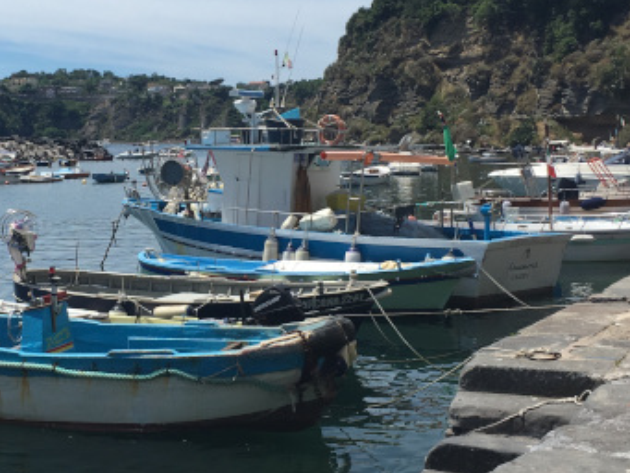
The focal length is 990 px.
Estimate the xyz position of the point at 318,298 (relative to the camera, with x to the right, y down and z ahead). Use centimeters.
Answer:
(4, 107, 1738)

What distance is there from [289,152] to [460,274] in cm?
589

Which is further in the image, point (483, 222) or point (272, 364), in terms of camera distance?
point (483, 222)

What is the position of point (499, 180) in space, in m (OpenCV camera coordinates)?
(9.51, -2.97, 53.33)

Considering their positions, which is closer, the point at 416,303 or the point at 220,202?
the point at 416,303

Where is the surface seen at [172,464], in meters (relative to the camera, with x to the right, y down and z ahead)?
(-1.69, 2.70, 11.69)

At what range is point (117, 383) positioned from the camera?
1210 cm

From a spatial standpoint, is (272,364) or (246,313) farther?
(246,313)

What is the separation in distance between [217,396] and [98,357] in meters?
1.54

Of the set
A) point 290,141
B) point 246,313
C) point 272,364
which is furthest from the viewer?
point 290,141

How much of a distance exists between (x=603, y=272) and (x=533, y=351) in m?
18.2

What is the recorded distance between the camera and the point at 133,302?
51.7ft

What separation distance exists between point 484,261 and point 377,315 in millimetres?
2858

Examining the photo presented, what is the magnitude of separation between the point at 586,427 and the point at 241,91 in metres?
18.6

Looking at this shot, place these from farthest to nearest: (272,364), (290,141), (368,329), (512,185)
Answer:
(512,185) > (290,141) > (368,329) > (272,364)

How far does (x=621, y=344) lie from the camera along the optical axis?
10.7 m

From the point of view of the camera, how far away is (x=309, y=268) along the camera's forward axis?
806 inches

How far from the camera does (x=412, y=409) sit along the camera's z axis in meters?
14.7

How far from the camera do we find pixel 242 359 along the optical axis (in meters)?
12.1

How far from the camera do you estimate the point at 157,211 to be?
86.3 feet

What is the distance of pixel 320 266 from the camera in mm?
20552

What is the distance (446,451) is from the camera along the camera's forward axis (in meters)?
7.93

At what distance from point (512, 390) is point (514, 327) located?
11450 millimetres
